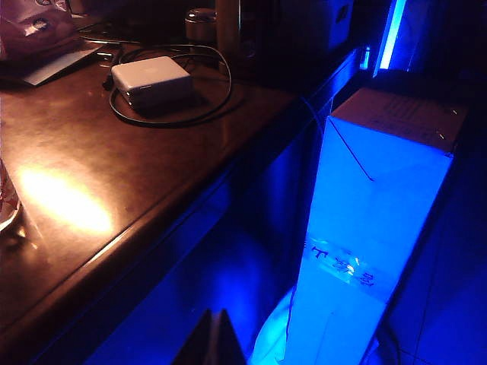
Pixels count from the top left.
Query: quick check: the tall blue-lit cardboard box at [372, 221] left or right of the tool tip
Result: right
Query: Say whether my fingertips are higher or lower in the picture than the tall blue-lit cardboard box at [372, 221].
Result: lower
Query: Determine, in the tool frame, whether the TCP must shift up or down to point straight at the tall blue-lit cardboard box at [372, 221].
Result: down
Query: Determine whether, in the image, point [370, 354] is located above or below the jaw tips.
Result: below
